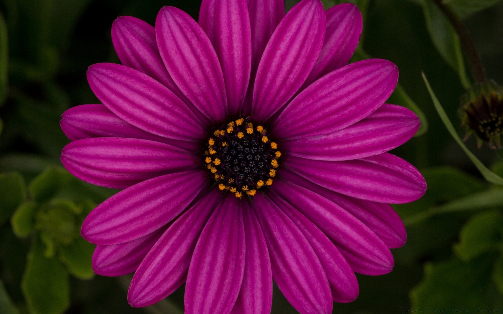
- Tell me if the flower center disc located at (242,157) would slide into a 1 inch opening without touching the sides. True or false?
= True.
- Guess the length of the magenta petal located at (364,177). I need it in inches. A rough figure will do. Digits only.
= 1
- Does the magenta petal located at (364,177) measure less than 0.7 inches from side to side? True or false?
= True.
